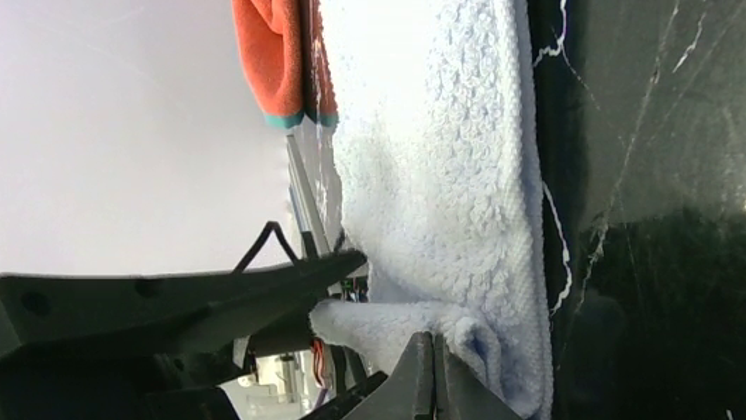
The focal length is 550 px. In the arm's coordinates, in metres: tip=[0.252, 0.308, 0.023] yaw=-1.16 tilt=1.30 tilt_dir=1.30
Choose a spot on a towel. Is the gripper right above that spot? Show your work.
Towel: at (424, 14)
Where the gripper would land: (487, 338)
Error right in the image ≈ -0.007 m
Error up in the image ≈ 0.085 m
Image right, in the arm's axes = (cos(yaw), sin(yaw)) = (cos(-1.16), sin(-1.16)) = (0.399, -0.917)
Image up, in the arm's axes = (-sin(yaw), cos(yaw)) = (0.917, 0.399)
Move = error right · image right + error up · image up = -0.007 · (0.399, -0.917) + 0.085 · (0.917, 0.399) = (0.075, 0.040) m
New position = tip + move = (0.252, 0.308) + (0.075, 0.040) = (0.327, 0.348) m
Length of the move = √(0.075² + 0.040²) = 0.085 m
Lined up (within 0.02 m)? 0.085 ≥ 0.02, so no
